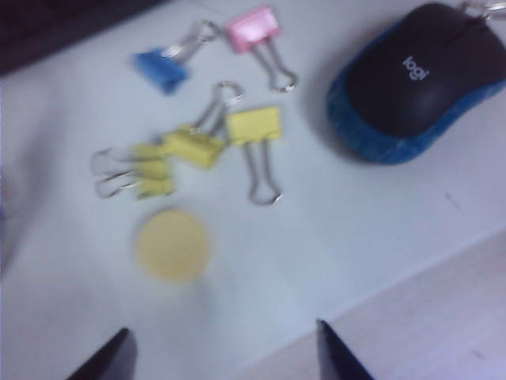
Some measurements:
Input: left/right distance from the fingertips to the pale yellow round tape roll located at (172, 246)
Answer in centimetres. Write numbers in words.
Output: Left by three centimetres.
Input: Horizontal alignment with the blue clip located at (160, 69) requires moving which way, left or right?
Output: Left.
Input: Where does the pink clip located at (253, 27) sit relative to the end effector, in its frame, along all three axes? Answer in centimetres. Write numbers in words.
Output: Right by zero centimetres / up by six centimetres / forward by fifteen centimetres.
